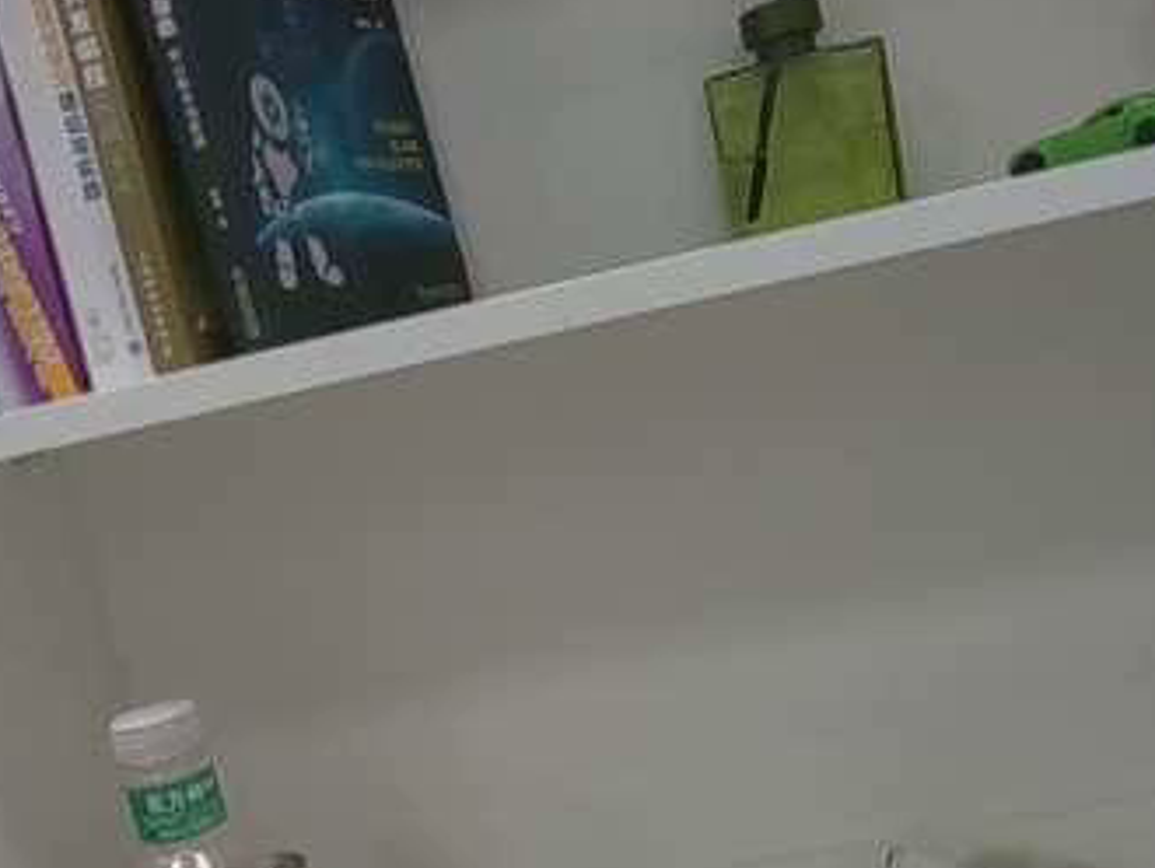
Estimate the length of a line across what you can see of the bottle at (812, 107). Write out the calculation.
Physical span ≈ 8.7 cm
Edge pixels: (711, 124), (891, 94)
Apparent span = √((891 − 711)² + (124 − 94)²) = 182 px
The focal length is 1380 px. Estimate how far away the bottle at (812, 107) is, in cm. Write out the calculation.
Distance from the camera = focal length × physical span ÷ apparent span = 1380 × 8.7 ÷ 182 = 66.0 cm
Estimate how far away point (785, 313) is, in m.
0.683
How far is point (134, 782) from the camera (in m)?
0.602
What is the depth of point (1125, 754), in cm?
76.0
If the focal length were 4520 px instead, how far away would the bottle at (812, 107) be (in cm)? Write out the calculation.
Distance from the camera = focal length × physical span ÷ apparent span = 4520 × 8.7 ÷ 182 = 216.1 cm
